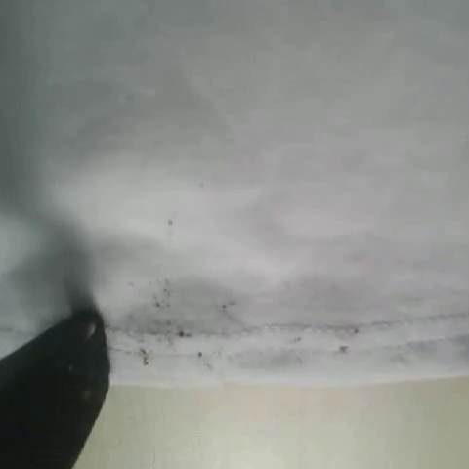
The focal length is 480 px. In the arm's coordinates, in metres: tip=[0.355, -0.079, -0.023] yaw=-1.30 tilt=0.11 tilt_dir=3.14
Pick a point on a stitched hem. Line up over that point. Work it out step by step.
Stitched hem: at (296, 341)
Spot straight below the gripper: (292, 343)
Offset right in the image ≈ 0.001 m
Offset up in the image ≈ 0.003 m
Image right, in the arm's axes = (cos(yaw), sin(yaw)) = (cos(-1.30), sin(-1.30)) = (0.267, -0.964)
Image up, in the arm's axes = (-sin(yaw), cos(yaw)) = (0.964, 0.267)
Move = offset right × image right + offset up × image up = 0.001 × (0.267, -0.964) + 0.003 × (0.964, 0.267) = (0.003, 0.000) m
Goal = tip + move = (0.355, -0.079) + (0.003, 0.000) = (0.358, -0.079) m
Length of the move = √(0.003² + 0.000²) = 0.003 m
Lined up before the move (within 0.02 m)? 0.003 < 0.02, so yes
